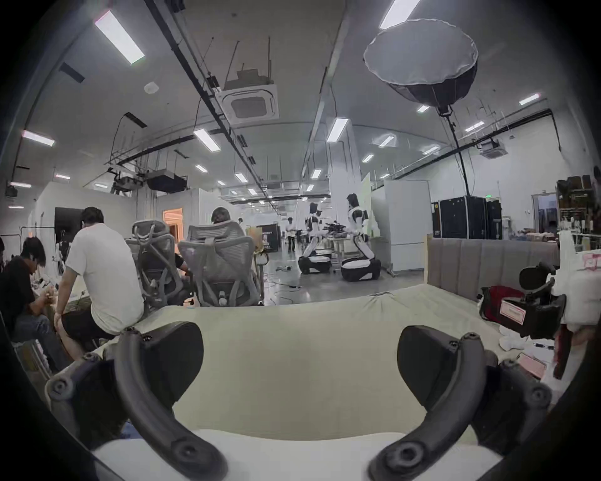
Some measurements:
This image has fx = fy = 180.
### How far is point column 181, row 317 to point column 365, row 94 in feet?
Roughly 20.2 ft.

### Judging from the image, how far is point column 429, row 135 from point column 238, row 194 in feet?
Just about 29.8 ft.

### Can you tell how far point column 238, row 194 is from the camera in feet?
It's roughly 25.5 ft from the lens.

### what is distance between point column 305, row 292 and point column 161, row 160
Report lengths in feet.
I get 24.0 ft.

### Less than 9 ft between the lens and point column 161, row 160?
no

